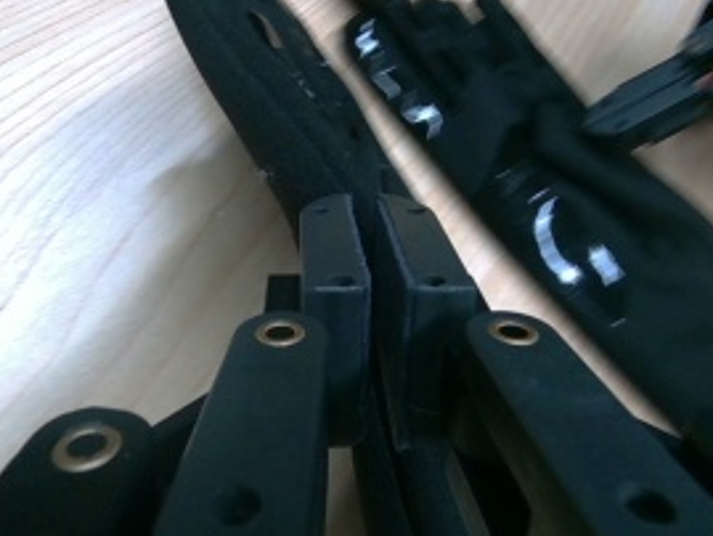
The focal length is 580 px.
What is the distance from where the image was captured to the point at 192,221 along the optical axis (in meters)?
0.164

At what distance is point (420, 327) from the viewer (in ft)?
0.281

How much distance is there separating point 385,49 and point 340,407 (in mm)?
174

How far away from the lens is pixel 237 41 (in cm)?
13.6

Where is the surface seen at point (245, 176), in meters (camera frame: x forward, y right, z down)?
(0.178, -0.035, -0.029)

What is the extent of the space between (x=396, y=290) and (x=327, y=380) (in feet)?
0.085

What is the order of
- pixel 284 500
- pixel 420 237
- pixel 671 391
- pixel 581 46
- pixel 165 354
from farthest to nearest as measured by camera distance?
1. pixel 581 46
2. pixel 671 391
3. pixel 165 354
4. pixel 420 237
5. pixel 284 500

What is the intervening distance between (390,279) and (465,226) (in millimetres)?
116

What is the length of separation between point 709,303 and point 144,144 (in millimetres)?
206

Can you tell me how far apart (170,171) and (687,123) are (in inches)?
7.60

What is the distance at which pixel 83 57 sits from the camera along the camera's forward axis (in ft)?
0.570

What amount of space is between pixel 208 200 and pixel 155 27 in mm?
69

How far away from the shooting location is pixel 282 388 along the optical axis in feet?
0.217

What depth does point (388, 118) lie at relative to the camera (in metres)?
0.214

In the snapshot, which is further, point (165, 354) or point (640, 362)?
point (640, 362)

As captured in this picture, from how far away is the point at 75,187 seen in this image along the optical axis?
15.5 cm

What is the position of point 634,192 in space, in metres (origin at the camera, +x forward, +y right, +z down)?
(0.222, 0.104, -0.029)

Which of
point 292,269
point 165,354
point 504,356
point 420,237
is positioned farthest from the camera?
point 292,269

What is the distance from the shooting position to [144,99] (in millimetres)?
176

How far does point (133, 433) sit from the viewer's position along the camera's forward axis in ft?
0.200

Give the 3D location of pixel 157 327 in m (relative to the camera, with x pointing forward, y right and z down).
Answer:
(0.148, -0.052, 0.016)

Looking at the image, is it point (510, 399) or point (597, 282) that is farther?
point (597, 282)

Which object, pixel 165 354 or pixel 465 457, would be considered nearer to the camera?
pixel 465 457
